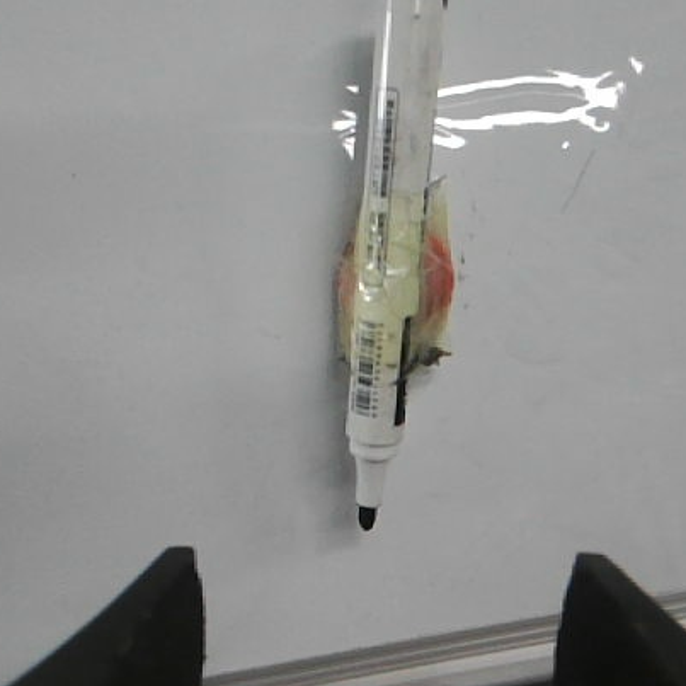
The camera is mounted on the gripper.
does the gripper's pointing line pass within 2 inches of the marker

yep

